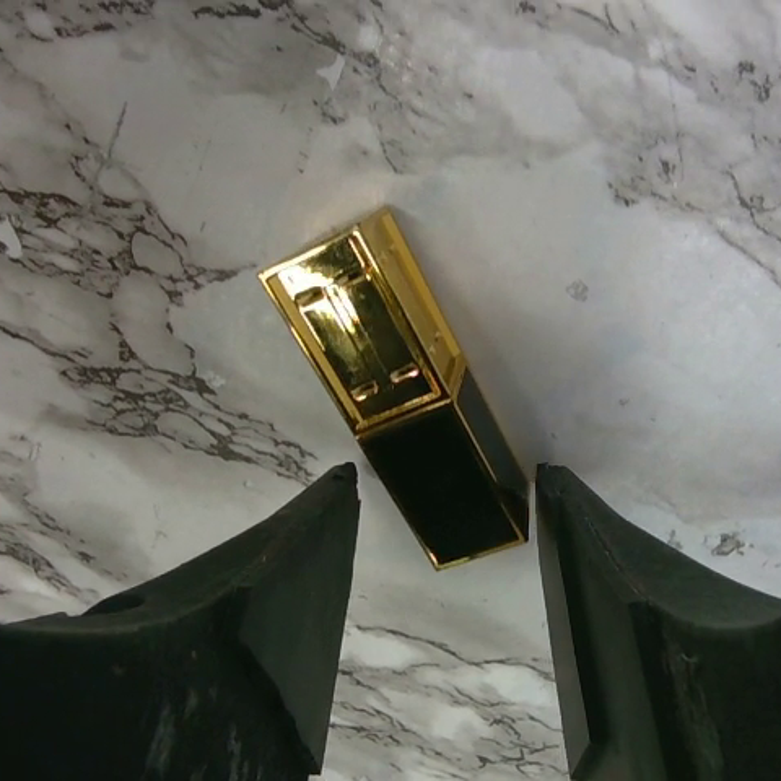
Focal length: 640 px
Query: How long do you think the black-and-gold rectangular lipstick case is?
Result: ~0.081 m
Query: Is the breadth of the black-and-gold rectangular lipstick case smaller than 0.04 m? True or false?
Result: true
